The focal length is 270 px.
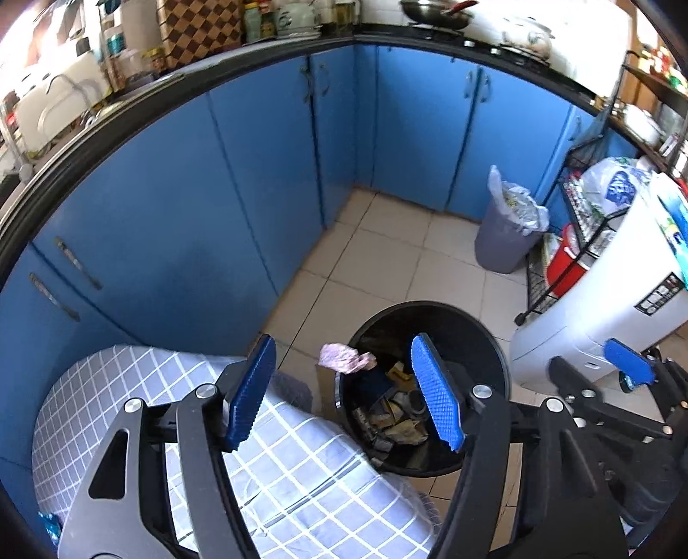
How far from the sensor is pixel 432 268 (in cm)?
101.3

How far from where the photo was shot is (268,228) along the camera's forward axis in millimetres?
689

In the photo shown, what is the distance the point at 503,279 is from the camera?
0.973 m

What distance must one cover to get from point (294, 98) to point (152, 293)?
1.827ft

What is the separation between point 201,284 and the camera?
1.662 ft

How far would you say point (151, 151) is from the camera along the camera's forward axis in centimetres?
28.5

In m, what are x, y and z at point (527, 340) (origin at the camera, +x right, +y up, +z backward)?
(0.599, -0.204, -0.696)

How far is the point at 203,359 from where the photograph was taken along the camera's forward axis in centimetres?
21.8

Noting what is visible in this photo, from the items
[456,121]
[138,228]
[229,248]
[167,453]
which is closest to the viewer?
[167,453]

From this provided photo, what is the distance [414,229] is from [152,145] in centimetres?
103.8

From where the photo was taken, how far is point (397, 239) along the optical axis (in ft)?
3.596

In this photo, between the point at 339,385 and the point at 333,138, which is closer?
the point at 339,385

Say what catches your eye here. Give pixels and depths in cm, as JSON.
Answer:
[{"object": "grey checked cloth", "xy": [129, 387], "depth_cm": 19.0}, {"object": "black trash bin", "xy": [495, 344], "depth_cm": 29.1}, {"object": "crumpled pinkish paper", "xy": [346, 358], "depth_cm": 26.9}]

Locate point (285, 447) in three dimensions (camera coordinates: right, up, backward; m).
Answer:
(-0.045, -0.133, -0.174)

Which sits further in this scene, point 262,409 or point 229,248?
point 229,248

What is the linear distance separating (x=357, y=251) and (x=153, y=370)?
0.912 m

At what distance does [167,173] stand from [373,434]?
561 millimetres

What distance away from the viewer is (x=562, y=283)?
0.623m
